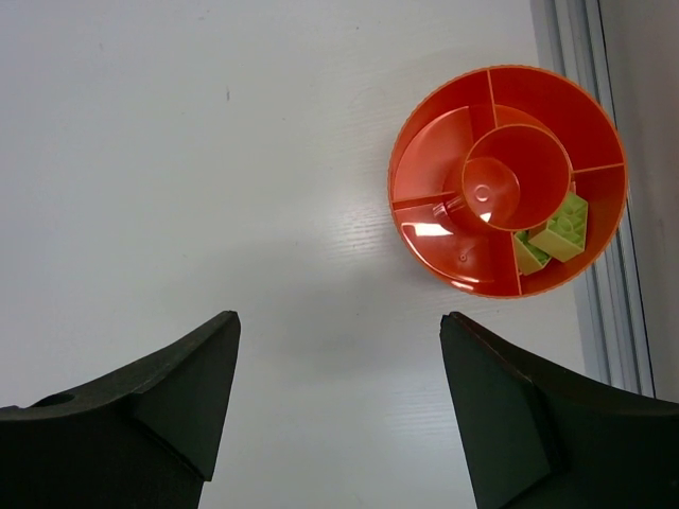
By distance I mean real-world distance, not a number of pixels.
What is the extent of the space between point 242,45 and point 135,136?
131 mm

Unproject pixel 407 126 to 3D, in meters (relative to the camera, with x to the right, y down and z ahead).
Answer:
(0.040, -0.087, 0.271)

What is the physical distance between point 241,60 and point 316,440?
0.354 m

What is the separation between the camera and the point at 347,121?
366 millimetres

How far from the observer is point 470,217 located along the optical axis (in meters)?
0.258

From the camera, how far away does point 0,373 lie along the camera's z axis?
1.373 feet

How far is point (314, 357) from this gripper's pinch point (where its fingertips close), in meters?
0.243

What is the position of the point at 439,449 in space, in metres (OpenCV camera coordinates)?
(0.083, 0.170, 0.373)

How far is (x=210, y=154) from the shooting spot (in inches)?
15.03

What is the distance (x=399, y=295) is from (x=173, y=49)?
12.03 inches

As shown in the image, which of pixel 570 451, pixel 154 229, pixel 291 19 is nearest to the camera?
pixel 570 451

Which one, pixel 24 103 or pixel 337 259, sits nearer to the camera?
pixel 337 259

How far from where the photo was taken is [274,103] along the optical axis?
1.223 ft

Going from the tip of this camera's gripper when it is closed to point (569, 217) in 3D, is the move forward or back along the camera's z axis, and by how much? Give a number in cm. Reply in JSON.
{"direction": "forward", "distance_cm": 14.3}

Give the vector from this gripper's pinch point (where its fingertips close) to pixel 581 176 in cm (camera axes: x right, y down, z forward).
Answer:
(15.9, -7.7, 12.7)

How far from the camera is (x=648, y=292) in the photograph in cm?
37.9

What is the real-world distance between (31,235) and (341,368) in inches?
13.01

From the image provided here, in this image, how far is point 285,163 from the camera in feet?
1.228

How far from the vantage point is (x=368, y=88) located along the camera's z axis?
1.190ft

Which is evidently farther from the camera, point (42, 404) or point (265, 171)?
point (265, 171)

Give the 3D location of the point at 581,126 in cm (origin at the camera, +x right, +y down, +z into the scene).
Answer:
(15.5, -8.8, 27.3)

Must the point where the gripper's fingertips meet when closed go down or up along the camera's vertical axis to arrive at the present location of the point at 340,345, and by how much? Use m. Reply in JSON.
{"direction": "down", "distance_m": 0.056}

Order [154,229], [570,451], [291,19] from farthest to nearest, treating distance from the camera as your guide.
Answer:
[154,229] → [291,19] → [570,451]

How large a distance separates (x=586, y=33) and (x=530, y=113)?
148mm

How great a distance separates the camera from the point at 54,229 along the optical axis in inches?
15.88

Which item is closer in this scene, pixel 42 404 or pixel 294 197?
pixel 42 404

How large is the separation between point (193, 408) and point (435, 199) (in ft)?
0.745
